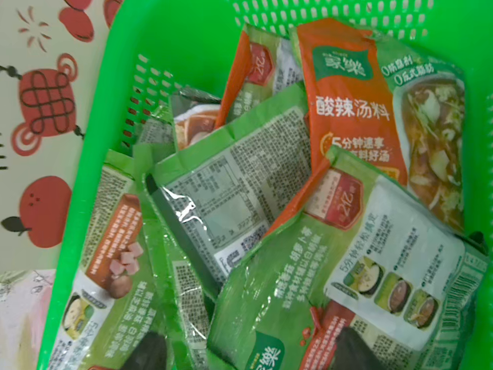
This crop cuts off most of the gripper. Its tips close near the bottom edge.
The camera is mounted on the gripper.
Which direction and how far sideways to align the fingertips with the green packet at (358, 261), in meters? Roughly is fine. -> 0.05 right
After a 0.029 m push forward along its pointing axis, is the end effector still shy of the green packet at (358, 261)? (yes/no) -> yes
